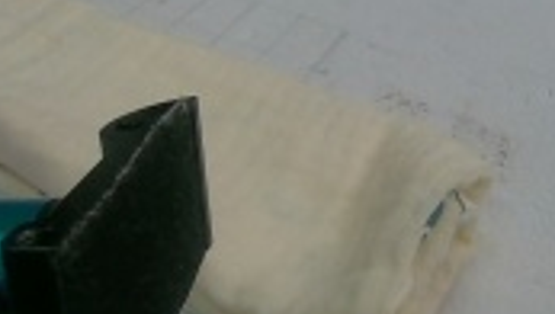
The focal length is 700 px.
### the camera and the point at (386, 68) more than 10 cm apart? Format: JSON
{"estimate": true}

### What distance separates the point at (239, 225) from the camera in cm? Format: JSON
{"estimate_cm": 17.7}

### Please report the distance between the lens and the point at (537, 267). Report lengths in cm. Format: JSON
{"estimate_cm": 17.8}

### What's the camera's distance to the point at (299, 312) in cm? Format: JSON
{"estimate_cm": 15.0}

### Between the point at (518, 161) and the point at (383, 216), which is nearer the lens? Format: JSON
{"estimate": "point at (383, 216)"}

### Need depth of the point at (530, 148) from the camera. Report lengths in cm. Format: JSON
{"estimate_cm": 20.6}

